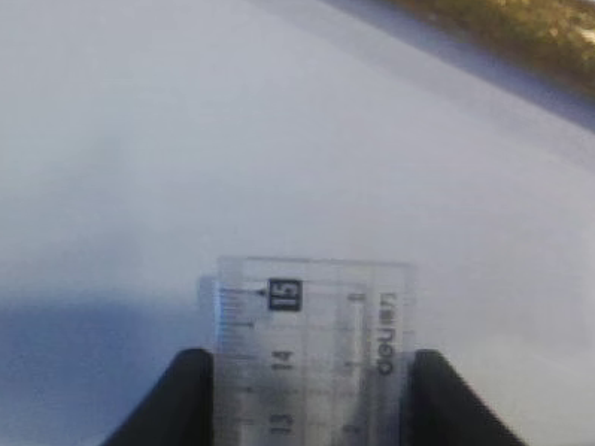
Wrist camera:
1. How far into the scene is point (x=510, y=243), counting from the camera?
Roughly 5.1 in.
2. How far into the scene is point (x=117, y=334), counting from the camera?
Roughly 5.3 in.
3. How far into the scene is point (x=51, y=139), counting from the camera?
Roughly 5.3 in.
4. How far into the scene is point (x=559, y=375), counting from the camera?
Roughly 5.0 in.
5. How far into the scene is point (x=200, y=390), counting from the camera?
Roughly 4.1 in.
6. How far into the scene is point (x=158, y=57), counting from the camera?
Roughly 5.2 in.
